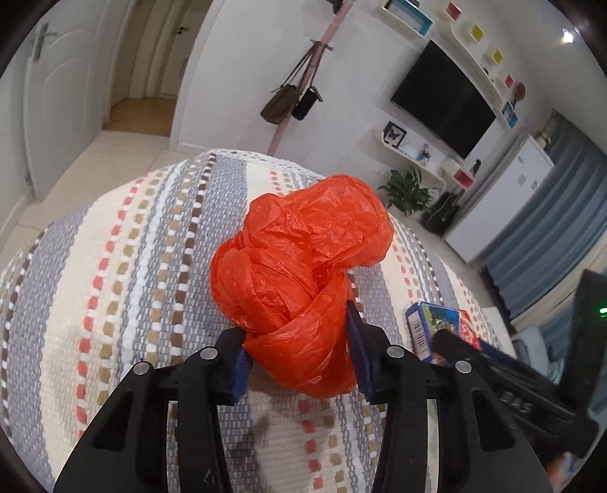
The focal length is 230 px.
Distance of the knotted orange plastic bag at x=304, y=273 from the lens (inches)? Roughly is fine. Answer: Around 4 in.
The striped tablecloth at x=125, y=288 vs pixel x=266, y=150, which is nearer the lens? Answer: The striped tablecloth at x=125, y=288.
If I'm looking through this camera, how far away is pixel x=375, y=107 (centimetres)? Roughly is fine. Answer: Around 141 cm.
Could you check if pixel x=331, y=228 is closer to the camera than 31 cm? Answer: Yes.
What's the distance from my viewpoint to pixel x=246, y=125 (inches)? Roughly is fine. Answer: Around 55 in.
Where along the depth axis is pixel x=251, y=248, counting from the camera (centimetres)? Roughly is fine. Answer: Around 10 cm.
